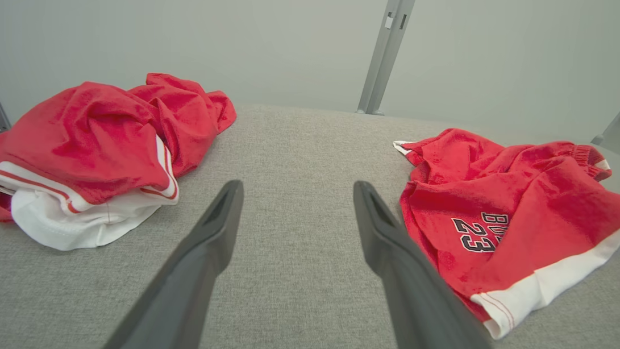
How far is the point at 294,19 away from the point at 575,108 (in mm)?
916

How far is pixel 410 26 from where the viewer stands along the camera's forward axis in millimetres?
674

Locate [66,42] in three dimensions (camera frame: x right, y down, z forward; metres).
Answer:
(-0.537, -0.292, 0.552)

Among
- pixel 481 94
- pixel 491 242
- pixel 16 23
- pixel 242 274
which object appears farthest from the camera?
pixel 481 94

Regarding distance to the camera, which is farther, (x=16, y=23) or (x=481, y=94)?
(x=481, y=94)

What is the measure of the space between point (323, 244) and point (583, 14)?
96.8 centimetres

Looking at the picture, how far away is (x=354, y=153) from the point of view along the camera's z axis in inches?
12.88

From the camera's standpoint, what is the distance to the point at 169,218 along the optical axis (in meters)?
0.21

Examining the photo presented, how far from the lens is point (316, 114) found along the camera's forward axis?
0.41 m

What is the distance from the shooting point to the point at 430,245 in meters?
0.23

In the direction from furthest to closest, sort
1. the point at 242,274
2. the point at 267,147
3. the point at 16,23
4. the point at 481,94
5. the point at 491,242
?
the point at 481,94 → the point at 16,23 → the point at 267,147 → the point at 491,242 → the point at 242,274

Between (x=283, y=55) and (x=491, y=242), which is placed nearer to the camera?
(x=491, y=242)

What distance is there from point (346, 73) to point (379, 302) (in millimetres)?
631

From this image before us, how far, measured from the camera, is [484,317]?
6.91 inches

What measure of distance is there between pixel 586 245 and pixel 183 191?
0.37 m

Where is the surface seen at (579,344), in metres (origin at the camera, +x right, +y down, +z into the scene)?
(0.189, 0.119, 0.194)

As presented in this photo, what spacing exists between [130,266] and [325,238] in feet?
0.46

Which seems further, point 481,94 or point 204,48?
point 481,94

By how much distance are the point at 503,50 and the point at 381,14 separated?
35.4 cm

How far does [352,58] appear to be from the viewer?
0.70m

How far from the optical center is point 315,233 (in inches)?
8.78

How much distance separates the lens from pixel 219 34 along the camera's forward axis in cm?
61.0

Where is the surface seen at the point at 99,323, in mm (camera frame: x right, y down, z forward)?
(-120, 86, 146)
